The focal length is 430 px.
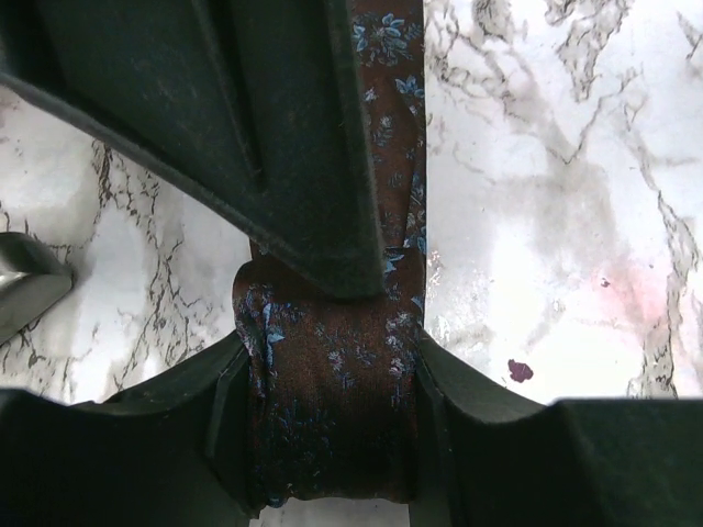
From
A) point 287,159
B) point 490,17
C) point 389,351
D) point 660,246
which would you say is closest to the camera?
point 287,159

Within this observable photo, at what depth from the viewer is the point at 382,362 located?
10.0 centimetres

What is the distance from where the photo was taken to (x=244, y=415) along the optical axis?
88 mm

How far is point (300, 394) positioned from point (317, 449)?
14mm

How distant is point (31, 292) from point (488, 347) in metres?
0.16

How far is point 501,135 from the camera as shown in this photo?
180 mm

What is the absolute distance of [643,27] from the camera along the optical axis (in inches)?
7.82

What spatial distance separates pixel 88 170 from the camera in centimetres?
16.7

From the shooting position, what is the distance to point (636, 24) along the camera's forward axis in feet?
0.65

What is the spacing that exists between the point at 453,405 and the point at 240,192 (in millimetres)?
56

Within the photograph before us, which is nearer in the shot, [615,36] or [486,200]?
[486,200]

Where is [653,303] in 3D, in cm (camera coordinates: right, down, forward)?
(11.5, 1.3, 16.4)

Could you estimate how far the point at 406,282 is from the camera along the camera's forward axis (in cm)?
11.4

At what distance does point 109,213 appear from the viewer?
16.3 cm

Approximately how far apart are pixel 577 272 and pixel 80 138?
0.666ft

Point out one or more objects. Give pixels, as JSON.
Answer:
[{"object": "dark brown tie", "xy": [331, 428]}, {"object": "unrolled strip", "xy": [398, 132]}]

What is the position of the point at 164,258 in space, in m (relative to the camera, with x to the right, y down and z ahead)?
(-0.071, -0.004, 0.159)

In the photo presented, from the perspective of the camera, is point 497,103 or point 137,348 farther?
point 497,103
